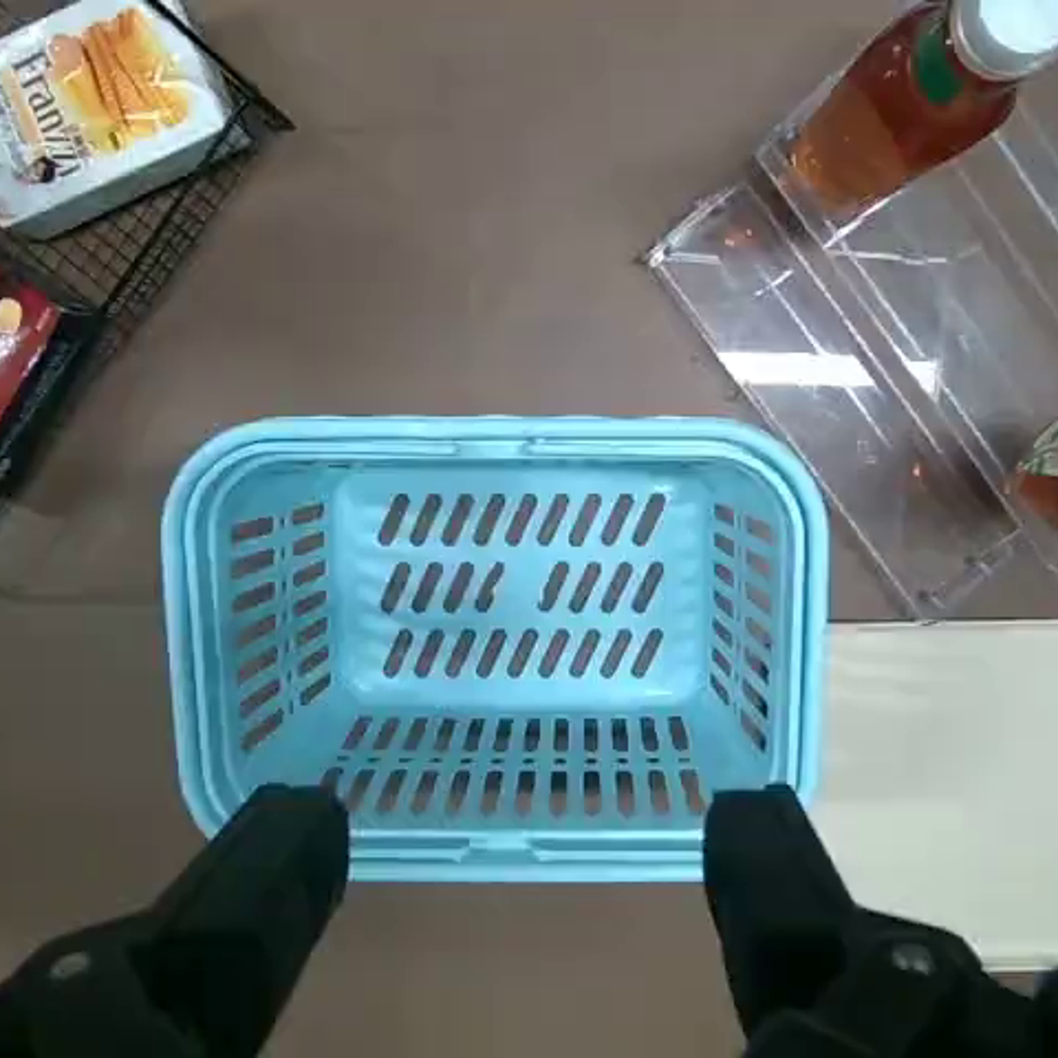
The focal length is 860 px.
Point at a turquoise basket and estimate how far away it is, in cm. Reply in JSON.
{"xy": [523, 633], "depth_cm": 59.7}
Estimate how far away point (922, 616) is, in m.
0.596
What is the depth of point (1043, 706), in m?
0.604
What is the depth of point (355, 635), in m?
0.594
